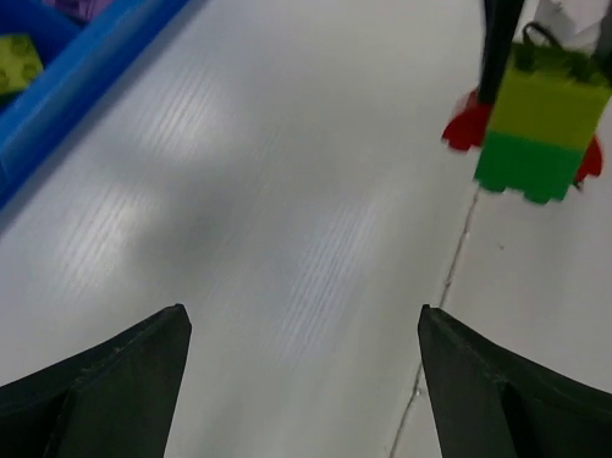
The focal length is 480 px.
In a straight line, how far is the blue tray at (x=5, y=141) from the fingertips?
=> Roughly 6.7 inches.
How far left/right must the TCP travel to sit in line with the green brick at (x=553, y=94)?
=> Right by 3.1 inches.
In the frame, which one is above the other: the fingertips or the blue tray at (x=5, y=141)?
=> The blue tray at (x=5, y=141).
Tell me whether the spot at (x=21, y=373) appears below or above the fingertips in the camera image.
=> Below.
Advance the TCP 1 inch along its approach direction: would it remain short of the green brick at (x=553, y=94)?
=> Yes.
